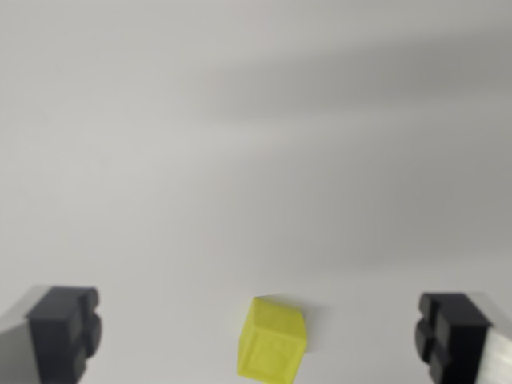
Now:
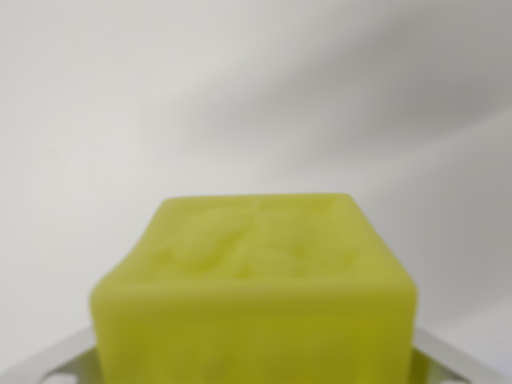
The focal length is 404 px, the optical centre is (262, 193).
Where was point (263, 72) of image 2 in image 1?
[288, 277]
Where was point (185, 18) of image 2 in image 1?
[252, 235]
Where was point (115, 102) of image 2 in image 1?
[190, 267]
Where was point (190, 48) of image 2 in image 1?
[249, 251]
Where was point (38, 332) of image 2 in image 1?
out of view
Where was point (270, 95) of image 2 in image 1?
[288, 291]
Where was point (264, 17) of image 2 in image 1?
[299, 249]
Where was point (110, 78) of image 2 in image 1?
[193, 253]
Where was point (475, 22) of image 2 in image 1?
[419, 288]
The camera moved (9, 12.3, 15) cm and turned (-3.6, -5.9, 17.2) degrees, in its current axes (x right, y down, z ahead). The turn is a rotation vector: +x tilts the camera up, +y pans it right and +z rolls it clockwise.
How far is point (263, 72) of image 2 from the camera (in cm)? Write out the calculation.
Same point in image 1: (288, 277)
Lens distortion: small
With the camera's turn undone = (288, 277) rotated by (3.6, 5.9, -17.2) degrees = (349, 235)
Parallax in y = 235 - 72 = 163 px
Pixels from centre = 235 - 193 = 42 px
Depth = (focal length * move down - pixels from centre * move ahead) / parallax = (404 * 12.3 - 42 * 15) / 163 = (4969.2 - 630) / 163 = 4339.2 / 163 = 26.6 cm
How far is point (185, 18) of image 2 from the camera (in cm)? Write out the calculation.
Same point in image 1: (252, 235)
Lens distortion: small
With the camera's turn undone = (252, 235) rotated by (3.6, 5.9, -17.2) degrees = (302, 205)
Parallax in y = 205 - 18 = 187 px
Pixels from centre = 205 - 193 = 12 px
Depth = (focal length * move down - pixels from centre * move ahead) / parallax = (404 * 12.3 - 12 * 15) / 187 = (4969.2 - 180) / 187 = 4789.2 / 187 = 25.6 cm
